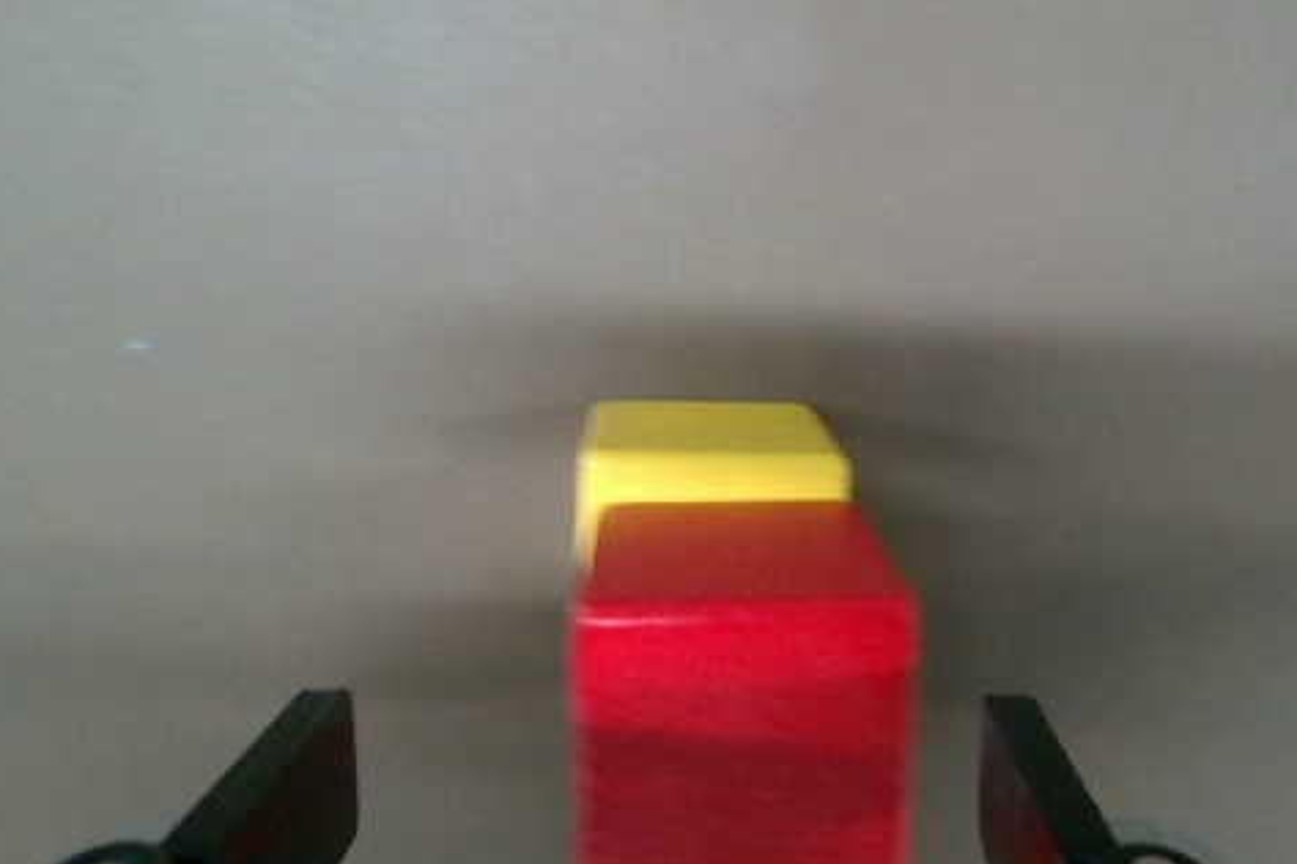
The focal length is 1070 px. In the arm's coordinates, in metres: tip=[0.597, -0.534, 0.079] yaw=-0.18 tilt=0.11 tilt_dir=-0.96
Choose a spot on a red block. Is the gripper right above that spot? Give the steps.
Red block: at (744, 634)
Where the gripper would land: (671, 718)
Offset right in the picture ≈ 0.011 m
Offset up in the picture ≈ 0.019 m
Picture right, in the arm's axes = (cos(yaw), sin(yaw)) = (cos(-0.18), sin(-0.18)) = (0.984, -0.179)
Picture up, in the arm's axes = (-sin(yaw), cos(yaw)) = (0.179, 0.984)
Move = offset right × picture right + offset up × picture up = 0.011 × (0.984, -0.179) + 0.019 × (0.179, 0.984) = (0.014, 0.017) m
Goal = tip + move = (0.597, -0.534) + (0.014, 0.017) = (0.611, -0.517) m
Distance to move = √(0.014² + 0.017²) = 0.022 m
Lined up (within 0.02 m)? 0.022 ≥ 0.02, so no
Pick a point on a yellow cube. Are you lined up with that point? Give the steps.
Yellow cube: at (648, 448)
Where the gripper would land: (671, 718)
Offset right in the picture ≈ -0.003 m
Offset up in the picture ≈ 0.031 m
Picture right, in the arm's axes = (cos(yaw), sin(yaw)) = (cos(-0.18), sin(-0.18)) = (0.984, -0.179)
Picture up, in the arm's axes = (-sin(yaw), cos(yaw)) = (0.179, 0.984)
Move = offset right × picture right + offset up × picture up = -0.003 × (0.984, -0.179) + 0.031 × (0.179, 0.984) = (0.003, 0.031) m
Goal = tip + move = (0.597, -0.534) + (0.003, 0.031) = (0.600, -0.503) m
Distance to move = √(0.003² + 0.031²) = 0.031 m
Lined up (within 0.02 m)? 0.031 ≥ 0.02, so no
